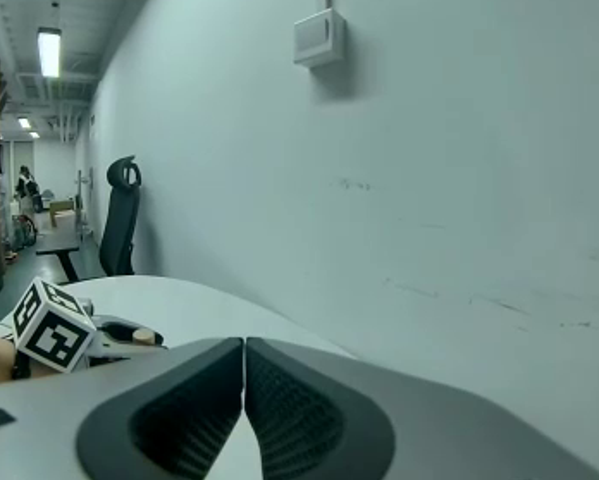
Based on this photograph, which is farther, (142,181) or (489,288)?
(142,181)

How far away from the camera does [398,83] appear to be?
13.92 inches

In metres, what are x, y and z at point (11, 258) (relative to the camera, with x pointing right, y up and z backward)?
(-3.375, -0.318, -1.965)

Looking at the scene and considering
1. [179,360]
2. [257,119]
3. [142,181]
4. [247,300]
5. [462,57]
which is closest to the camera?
[179,360]

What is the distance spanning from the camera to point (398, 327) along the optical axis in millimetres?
423

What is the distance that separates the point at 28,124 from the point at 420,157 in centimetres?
465.6

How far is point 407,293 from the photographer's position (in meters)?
0.406

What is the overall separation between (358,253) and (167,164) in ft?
2.839

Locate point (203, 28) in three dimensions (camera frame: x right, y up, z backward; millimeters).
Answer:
(-286, 690, -649)

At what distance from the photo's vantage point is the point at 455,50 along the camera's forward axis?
290 millimetres

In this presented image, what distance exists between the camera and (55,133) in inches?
101.05

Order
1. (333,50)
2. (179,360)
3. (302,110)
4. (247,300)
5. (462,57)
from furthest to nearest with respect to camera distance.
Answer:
1. (247,300)
2. (302,110)
3. (333,50)
4. (462,57)
5. (179,360)

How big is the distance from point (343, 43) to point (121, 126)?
175.3 centimetres

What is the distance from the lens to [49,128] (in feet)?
8.100

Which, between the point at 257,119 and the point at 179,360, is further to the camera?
the point at 257,119

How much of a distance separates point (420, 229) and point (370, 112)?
0.198 metres

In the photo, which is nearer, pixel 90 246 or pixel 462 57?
pixel 462 57

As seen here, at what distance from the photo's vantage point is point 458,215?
0.340 meters

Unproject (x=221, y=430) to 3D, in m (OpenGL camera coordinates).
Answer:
(-0.028, -0.077, -0.089)

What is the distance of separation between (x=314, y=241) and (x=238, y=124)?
14.21 inches

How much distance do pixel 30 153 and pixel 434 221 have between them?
15.408 ft

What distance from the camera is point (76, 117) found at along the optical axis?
263.6cm

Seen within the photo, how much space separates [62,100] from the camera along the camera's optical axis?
7.768 feet
